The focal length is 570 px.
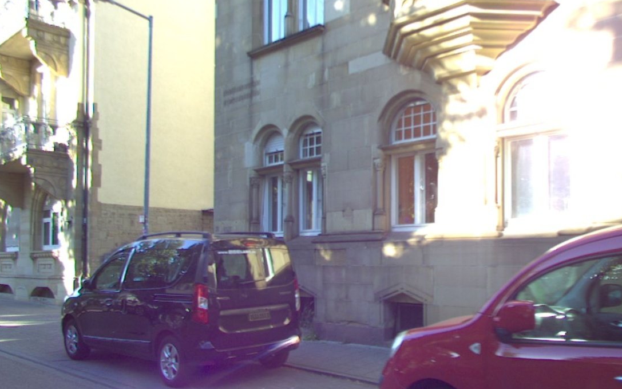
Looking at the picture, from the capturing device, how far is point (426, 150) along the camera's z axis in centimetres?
854

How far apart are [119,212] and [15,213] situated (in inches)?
238

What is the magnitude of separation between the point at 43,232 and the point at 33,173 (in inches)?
129

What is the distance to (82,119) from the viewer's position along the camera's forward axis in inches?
694

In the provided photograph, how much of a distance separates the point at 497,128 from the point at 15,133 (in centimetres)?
1796

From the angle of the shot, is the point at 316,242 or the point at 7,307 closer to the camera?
the point at 316,242

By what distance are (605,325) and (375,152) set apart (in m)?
6.23

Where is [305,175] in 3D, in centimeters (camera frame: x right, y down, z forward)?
(-9, -33, 1088)

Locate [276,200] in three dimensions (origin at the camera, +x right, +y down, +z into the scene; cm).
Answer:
(-69, 12, 1177)

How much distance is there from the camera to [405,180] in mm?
9506

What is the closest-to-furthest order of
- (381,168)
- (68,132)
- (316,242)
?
1. (381,168)
2. (316,242)
3. (68,132)

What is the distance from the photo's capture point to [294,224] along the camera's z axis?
34.8 feet

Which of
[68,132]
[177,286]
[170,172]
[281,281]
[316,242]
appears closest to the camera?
[177,286]

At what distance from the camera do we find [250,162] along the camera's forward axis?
1146 centimetres

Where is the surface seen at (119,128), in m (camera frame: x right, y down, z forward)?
(-5.72, -1.91, 18.03)

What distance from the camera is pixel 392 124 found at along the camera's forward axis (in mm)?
9305

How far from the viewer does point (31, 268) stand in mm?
19321

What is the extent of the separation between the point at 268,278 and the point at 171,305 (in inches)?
45.8

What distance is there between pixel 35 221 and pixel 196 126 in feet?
19.7

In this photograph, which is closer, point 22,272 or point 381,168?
point 381,168

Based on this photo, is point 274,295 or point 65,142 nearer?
point 274,295

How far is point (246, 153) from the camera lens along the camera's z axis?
37.9 feet

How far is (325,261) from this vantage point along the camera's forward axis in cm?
959
